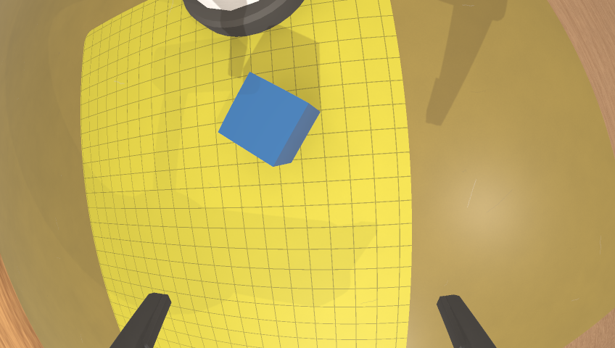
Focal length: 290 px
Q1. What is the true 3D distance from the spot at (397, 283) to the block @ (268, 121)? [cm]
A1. Around 12.2 cm.

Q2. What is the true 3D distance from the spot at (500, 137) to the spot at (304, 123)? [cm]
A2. Around 11.6 cm.

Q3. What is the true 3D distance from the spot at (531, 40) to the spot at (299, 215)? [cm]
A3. Around 19.0 cm.

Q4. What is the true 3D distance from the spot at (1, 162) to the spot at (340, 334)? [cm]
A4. Around 52.3 cm.

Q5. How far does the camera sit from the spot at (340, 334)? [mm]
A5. Maybe 175 mm.

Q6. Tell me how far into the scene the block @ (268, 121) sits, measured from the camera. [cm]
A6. It's roughly 13.5 cm from the lens.

